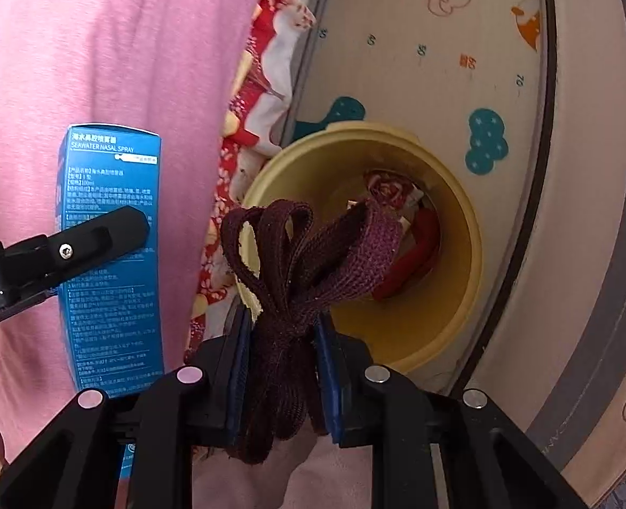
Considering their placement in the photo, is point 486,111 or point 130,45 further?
point 486,111

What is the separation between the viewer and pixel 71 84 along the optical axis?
0.528 ft

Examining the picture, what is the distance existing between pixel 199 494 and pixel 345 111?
721 millimetres

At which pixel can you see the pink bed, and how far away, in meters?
(93, 33), 0.153 meters

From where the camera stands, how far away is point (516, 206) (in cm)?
51.5

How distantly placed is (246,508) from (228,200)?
467mm

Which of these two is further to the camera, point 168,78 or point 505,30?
point 505,30

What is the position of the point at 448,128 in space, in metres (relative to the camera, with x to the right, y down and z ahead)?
(0.250, -0.220, 0.526)

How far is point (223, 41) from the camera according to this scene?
263 millimetres

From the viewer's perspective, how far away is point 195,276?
1.182 ft

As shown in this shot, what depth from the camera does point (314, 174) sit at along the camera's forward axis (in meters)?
0.434

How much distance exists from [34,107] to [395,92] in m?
0.558

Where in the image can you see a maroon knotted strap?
[307, 247]

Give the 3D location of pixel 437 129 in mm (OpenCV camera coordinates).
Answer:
(229, -219, 532)

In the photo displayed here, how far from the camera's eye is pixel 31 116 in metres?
0.156

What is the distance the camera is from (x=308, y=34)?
1.791ft

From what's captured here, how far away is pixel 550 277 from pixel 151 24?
54.9 centimetres

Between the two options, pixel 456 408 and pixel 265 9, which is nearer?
pixel 456 408

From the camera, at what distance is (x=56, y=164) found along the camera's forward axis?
0.174m
